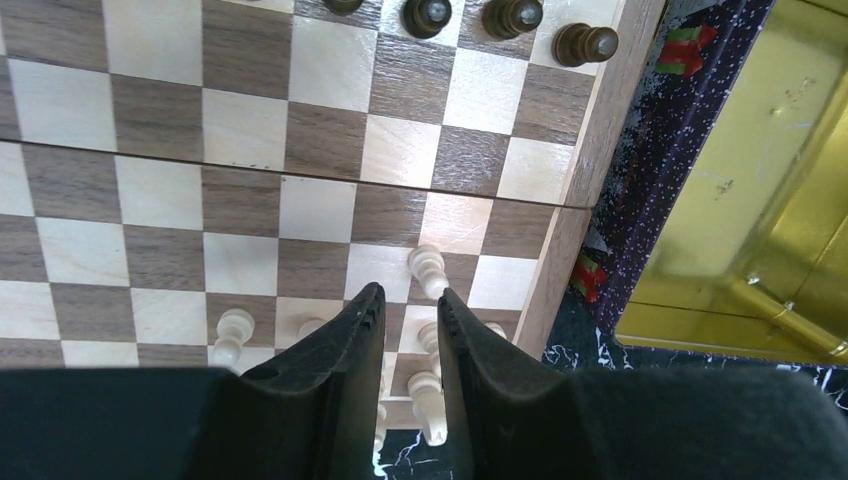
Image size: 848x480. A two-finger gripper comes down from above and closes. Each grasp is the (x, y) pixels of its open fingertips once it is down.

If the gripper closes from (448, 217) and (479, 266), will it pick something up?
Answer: No

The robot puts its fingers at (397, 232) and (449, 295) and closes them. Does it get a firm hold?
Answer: Yes

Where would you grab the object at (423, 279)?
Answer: [[407, 238], [443, 287]]

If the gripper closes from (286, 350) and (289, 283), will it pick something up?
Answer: No

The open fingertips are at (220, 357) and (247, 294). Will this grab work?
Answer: Yes

